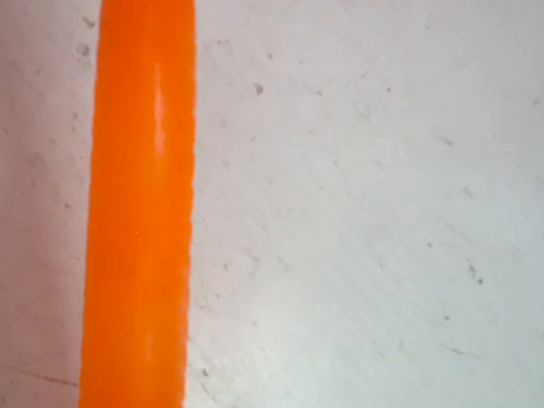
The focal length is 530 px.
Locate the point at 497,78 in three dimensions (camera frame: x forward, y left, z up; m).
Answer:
(0.174, -0.059, 0.033)

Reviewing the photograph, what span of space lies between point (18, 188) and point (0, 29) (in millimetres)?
33

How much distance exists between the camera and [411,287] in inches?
6.21

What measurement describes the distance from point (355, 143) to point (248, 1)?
0.145 feet

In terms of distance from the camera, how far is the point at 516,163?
0.177 metres

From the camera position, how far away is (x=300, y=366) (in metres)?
0.140

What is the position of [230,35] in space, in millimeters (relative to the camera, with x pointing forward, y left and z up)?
(133, 11, 39)

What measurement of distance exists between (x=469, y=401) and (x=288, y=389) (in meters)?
0.056

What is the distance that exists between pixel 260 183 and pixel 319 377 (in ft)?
0.160

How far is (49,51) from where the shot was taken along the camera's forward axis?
110mm

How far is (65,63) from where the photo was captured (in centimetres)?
11.2

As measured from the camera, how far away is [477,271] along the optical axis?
169mm

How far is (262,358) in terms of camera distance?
135 millimetres

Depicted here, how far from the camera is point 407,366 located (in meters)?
0.156

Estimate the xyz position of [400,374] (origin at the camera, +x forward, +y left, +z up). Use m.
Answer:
(0.155, -0.031, -0.043)

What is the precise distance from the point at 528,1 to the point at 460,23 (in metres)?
0.026

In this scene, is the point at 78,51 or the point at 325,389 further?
the point at 325,389

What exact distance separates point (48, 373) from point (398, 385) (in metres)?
0.093

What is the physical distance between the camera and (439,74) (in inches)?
6.47
